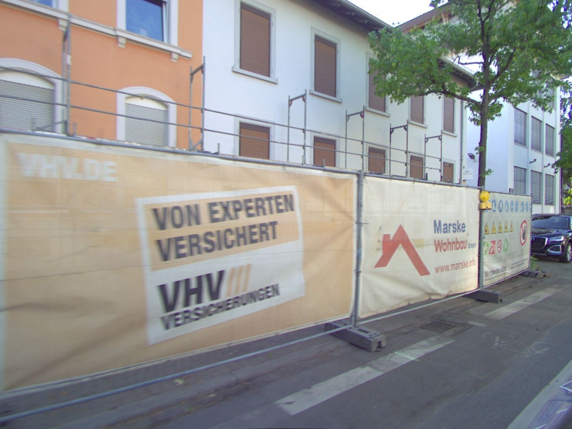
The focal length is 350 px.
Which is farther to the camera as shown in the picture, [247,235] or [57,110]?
[57,110]

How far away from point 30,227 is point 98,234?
40cm

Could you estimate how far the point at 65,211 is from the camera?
241 cm

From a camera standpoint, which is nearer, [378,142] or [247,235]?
[247,235]

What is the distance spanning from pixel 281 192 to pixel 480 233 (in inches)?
180

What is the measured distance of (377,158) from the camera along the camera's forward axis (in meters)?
13.6

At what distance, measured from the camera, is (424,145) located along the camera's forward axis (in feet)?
51.4

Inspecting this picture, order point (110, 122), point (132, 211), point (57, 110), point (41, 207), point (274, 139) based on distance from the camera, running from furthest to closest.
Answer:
point (274, 139), point (110, 122), point (57, 110), point (132, 211), point (41, 207)

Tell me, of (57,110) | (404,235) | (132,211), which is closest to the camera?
(132,211)

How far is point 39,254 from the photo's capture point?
7.57 feet

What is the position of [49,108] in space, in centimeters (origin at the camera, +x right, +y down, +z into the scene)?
(-482, -208, 723)

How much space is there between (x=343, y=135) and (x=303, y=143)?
5.94 ft

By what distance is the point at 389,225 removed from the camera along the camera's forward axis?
15.4 ft

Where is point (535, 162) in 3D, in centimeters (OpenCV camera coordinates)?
(1745, -349, 2472)

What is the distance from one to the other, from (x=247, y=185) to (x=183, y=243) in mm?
807

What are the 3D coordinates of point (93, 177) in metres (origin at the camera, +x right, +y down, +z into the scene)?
(-1.35, -0.25, 2.50)

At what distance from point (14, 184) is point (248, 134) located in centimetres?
807

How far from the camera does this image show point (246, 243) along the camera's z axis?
3246 millimetres

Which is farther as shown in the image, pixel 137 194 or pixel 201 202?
pixel 201 202

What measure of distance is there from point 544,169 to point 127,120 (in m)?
28.9

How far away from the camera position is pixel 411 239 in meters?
5.00

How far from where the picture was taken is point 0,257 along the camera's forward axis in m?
2.19

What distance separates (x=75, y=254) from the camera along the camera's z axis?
244cm
